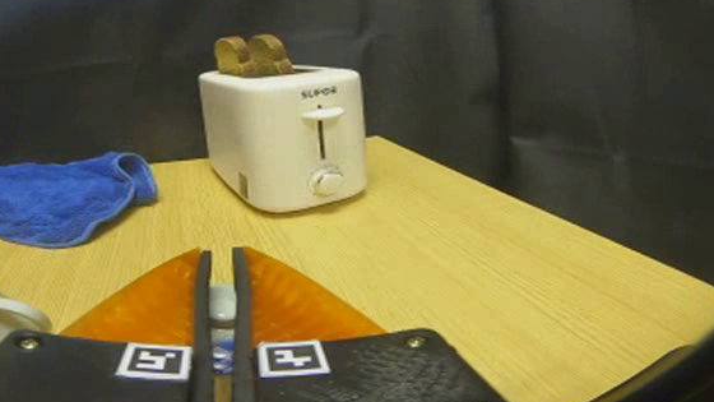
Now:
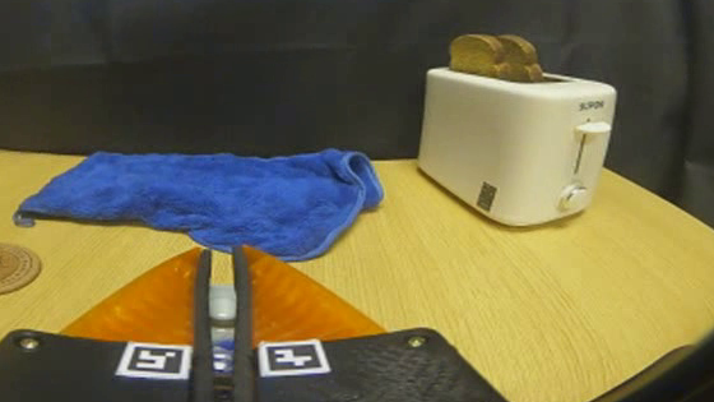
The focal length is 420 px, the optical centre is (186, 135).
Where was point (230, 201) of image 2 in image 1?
[22, 201]
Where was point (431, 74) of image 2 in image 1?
[201, 78]
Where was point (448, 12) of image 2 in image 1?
[230, 18]
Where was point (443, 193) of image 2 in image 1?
[222, 186]
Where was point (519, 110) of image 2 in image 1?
[245, 103]
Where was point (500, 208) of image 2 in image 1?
[255, 196]
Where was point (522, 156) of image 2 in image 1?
[256, 146]
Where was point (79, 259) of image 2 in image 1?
out of view
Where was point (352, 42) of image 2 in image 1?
[134, 54]
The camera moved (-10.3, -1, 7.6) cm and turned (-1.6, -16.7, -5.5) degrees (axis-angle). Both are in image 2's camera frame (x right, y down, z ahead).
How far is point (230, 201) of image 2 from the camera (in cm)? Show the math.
Match in image 1: (22, 201)
Lens distortion: too large to triangulate
Depth ≈ 40.3 cm
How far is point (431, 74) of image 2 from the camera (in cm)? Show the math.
Match in image 1: (201, 78)
Lens distortion: too large to triangulate
Depth ≈ 43.1 cm
